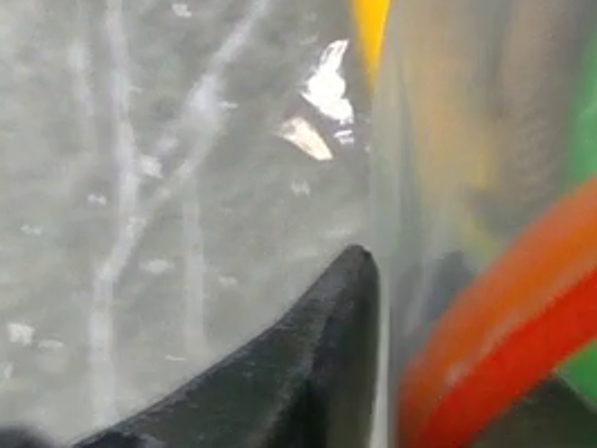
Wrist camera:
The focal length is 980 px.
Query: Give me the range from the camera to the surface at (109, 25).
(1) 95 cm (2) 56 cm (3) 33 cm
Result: 3
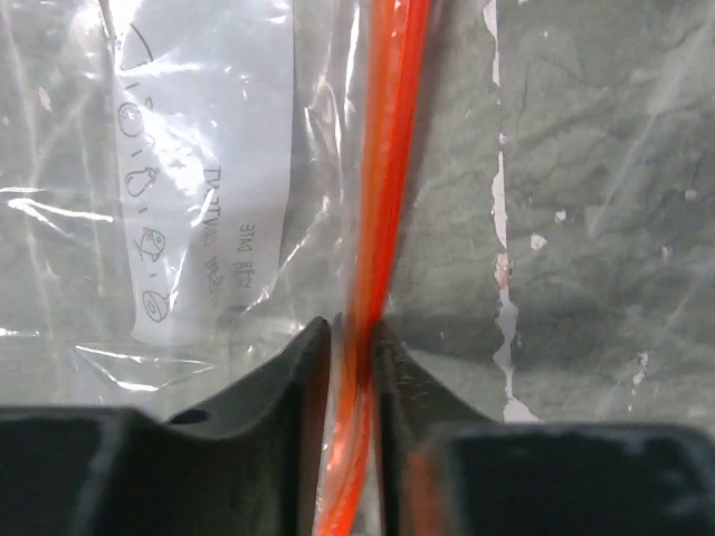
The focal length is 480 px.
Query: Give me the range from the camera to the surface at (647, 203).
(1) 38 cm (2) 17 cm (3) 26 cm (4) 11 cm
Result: 4
